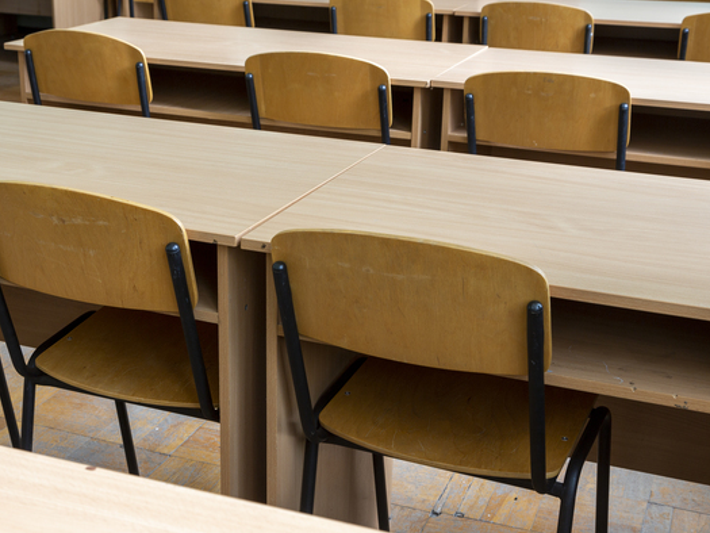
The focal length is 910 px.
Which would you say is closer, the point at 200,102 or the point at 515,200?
the point at 515,200

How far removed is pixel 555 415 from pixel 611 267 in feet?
1.16

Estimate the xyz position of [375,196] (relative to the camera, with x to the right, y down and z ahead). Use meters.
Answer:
(0.04, -0.12, 1.62)

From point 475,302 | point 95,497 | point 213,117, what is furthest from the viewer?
point 213,117

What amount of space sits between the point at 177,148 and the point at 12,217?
49 centimetres

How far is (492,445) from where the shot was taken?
4.91 feet

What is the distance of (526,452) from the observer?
1475mm

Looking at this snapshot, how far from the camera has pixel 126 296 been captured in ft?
4.80

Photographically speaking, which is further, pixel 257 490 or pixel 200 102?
pixel 200 102

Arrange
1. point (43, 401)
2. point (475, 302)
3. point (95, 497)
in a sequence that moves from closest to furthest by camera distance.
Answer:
point (95, 497), point (475, 302), point (43, 401)

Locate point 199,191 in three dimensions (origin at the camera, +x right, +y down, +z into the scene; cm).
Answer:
(-28, -13, 161)

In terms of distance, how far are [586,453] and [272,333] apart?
0.54 metres

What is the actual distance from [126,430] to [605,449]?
1055 mm

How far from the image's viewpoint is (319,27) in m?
5.38

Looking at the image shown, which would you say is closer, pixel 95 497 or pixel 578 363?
pixel 95 497

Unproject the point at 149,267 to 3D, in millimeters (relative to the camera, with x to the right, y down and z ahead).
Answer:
(-321, 1, 1411)

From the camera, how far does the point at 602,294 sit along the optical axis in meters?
1.25

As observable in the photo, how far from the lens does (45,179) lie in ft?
5.37

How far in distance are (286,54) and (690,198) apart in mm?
1408

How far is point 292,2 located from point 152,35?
1.30 meters

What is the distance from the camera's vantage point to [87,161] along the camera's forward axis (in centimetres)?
176

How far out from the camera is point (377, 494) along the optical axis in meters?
1.91

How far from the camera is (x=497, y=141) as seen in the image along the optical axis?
263cm
